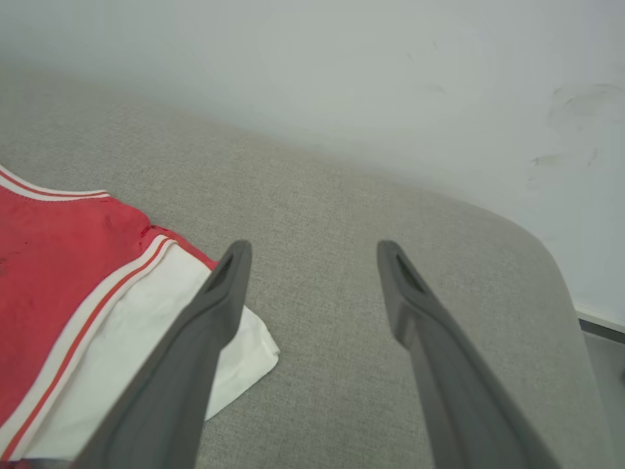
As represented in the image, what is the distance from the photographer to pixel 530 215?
554 mm

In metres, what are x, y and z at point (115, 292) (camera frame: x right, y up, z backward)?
(-0.139, -0.041, -0.222)

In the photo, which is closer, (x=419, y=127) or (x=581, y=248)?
(x=419, y=127)

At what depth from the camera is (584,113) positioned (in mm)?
419

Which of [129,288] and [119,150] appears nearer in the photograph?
[129,288]

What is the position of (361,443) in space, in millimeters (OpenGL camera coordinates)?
(33, -140, -212)

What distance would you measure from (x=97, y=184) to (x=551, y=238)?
704 millimetres

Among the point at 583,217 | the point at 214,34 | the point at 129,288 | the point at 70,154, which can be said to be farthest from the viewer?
the point at 583,217

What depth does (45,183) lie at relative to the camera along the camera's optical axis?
0.913 ft

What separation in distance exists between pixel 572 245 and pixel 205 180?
0.650 meters

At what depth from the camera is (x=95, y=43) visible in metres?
0.518

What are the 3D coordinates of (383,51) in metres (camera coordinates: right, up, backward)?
(0.097, 0.251, -0.430)

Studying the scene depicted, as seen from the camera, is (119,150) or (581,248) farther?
(581,248)

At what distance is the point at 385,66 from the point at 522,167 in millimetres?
269

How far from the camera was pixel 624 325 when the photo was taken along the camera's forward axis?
2.317 feet

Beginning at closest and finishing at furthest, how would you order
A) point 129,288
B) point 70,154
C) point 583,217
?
1. point 129,288
2. point 70,154
3. point 583,217

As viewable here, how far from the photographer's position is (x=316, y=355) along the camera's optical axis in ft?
0.782

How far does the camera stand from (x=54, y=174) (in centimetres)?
28.7

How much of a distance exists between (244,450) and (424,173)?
0.487 m

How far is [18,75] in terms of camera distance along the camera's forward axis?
38.8 centimetres

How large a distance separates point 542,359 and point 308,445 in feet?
0.746

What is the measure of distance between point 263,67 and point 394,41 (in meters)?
0.195

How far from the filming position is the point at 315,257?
0.952 feet
